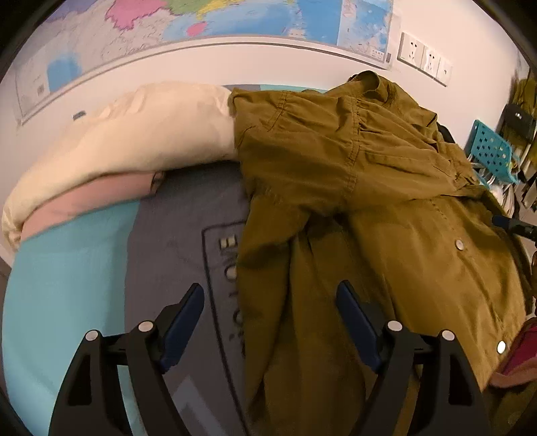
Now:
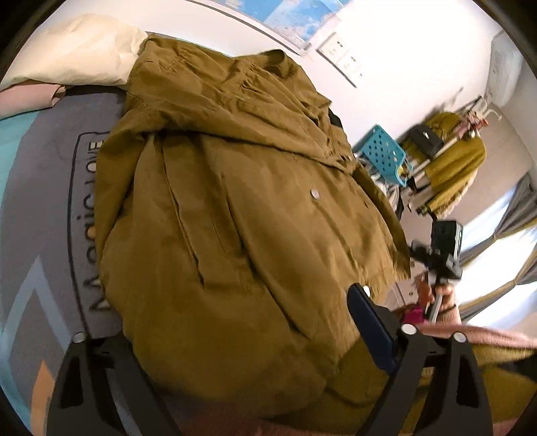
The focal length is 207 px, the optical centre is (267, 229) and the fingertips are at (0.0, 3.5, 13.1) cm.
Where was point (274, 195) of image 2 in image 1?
[427, 265]
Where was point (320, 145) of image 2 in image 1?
[448, 175]
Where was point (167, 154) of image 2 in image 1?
[317, 252]
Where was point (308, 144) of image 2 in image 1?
[442, 182]
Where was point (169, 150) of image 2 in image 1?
[318, 244]
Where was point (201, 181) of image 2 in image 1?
[362, 283]
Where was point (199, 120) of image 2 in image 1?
[343, 202]
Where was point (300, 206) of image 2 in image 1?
[450, 267]
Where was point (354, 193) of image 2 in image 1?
[487, 224]
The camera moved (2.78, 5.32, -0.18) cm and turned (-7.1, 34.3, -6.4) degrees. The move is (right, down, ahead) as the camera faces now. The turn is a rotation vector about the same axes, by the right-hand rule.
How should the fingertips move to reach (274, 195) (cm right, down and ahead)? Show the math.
Match in image 1: (427, 265)
Lens distortion: too large to triangulate
Depth ≈ 18.2 cm
Right of the camera = (x − centre x) × depth / focal length = (274 − 267) × 18.2 / 207 = 0.6 cm
Down from the camera = (y − centre y) × depth / focal length = (195 − 229) × 18.2 / 207 = -3.0 cm
Offset = (right, down, depth) − fingertips = (0.6, -3.0, 18.2) − (0.0, 3.5, 13.1) = (0.6, -6.5, 5.1) cm
Between the fingers? no
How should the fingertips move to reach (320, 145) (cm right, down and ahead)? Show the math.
Match in image 1: (448, 175)
Lens distortion: too large to triangulate
Depth ≈ 31.1 cm
Right of the camera ≈ 8.6 cm
Down from the camera ≈ -13.9 cm
Offset = (right, down, depth) − fingertips = (8.6, -13.9, 31.1) − (0.0, 3.5, 13.1) = (8.6, -17.4, 18.0) cm
Between the fingers? no
